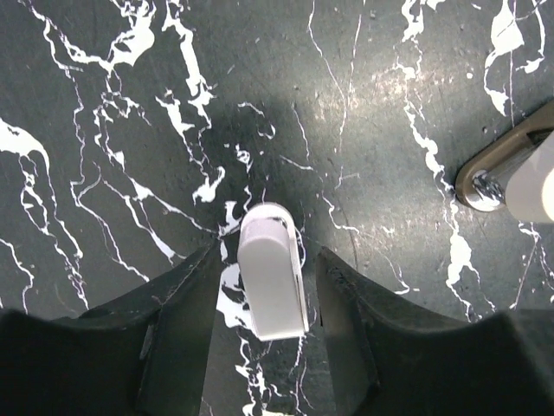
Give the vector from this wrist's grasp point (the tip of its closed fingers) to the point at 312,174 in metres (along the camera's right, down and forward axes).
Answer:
(0.023, -0.037, 0.023)

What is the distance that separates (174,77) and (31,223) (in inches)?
4.39

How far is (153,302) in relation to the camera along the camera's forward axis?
83mm

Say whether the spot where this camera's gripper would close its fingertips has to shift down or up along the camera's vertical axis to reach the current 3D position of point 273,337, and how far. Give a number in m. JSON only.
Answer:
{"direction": "down", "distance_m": 0.041}

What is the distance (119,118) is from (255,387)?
0.17 meters

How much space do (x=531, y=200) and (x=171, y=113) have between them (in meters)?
0.16

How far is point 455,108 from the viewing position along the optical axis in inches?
6.39

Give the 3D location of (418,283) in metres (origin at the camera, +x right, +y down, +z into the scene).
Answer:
(0.080, 0.040, 0.183)

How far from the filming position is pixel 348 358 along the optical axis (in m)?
0.09

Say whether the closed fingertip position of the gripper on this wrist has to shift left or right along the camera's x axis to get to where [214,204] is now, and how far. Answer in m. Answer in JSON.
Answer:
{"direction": "left", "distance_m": 0.027}

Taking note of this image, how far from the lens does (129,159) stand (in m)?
0.17

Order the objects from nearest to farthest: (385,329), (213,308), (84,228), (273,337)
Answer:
(385,329), (213,308), (273,337), (84,228)

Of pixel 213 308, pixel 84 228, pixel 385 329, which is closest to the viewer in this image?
pixel 385 329

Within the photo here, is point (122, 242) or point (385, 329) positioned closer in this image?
point (385, 329)

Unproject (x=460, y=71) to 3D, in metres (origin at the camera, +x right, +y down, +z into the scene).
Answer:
(0.090, -0.065, 0.159)

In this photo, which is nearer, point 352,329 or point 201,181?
point 352,329

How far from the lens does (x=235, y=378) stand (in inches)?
7.87

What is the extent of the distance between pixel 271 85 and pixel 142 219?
0.315ft

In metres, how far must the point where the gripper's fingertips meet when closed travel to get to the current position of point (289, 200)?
0.04

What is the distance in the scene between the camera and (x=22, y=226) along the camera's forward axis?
0.602 feet

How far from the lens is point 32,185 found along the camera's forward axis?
0.18 meters

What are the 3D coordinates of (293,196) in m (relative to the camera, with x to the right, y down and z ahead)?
(0.011, -0.007, 0.175)

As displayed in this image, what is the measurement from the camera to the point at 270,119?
16.7 cm

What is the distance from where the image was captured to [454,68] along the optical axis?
0.519 ft

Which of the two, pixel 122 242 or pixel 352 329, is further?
pixel 122 242

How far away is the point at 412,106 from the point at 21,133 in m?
0.20

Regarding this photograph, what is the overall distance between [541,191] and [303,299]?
10.7 cm
